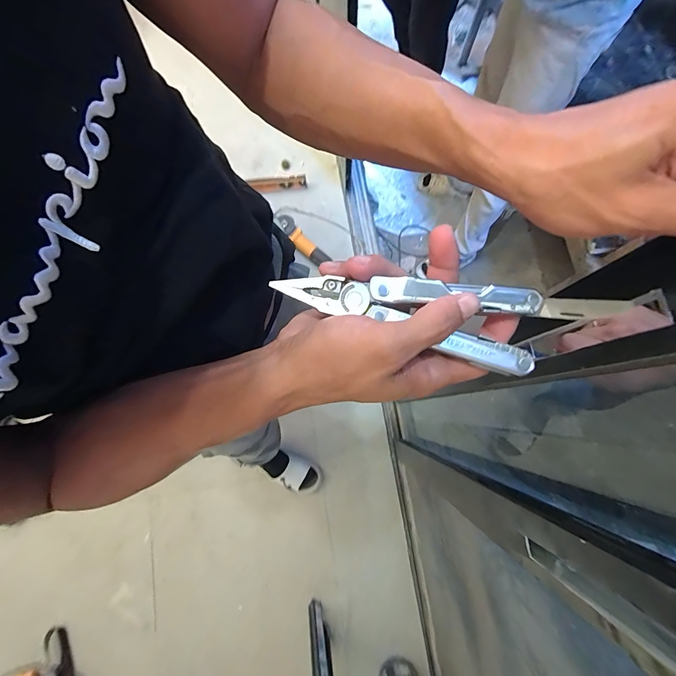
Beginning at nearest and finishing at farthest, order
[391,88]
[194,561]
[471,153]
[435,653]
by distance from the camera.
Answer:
[471,153]
[391,88]
[435,653]
[194,561]

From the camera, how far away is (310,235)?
1.392m

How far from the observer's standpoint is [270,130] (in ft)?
4.631

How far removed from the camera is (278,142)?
4.676 feet

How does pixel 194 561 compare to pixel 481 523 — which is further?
pixel 194 561

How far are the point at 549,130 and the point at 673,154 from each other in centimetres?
5.3

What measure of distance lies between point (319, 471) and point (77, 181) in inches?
45.44

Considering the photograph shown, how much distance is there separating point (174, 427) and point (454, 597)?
2.855ft

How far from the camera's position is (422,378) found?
19.2 cm

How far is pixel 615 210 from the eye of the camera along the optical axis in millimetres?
159

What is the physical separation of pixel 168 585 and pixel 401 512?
829 millimetres

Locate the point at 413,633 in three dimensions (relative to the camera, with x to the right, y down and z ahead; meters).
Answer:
(0.238, 0.929, 1.070)

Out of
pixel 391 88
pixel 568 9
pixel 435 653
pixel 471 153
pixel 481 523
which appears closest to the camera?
pixel 471 153

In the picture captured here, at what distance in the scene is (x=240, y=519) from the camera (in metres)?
1.263

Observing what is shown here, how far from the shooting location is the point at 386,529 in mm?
1181

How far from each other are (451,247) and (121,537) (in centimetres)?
164.6

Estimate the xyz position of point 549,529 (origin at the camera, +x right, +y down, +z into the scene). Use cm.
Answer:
(18.2, 16.4, 29.1)

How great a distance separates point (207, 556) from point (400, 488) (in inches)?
28.07

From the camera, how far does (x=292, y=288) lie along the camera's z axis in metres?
0.198

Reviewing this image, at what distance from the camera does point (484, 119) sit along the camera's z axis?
0.630ft

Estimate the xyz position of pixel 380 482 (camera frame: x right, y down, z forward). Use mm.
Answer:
(149, 500, 1175)

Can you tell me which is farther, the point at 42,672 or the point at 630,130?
the point at 42,672

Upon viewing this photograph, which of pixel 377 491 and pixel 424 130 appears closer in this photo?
pixel 424 130
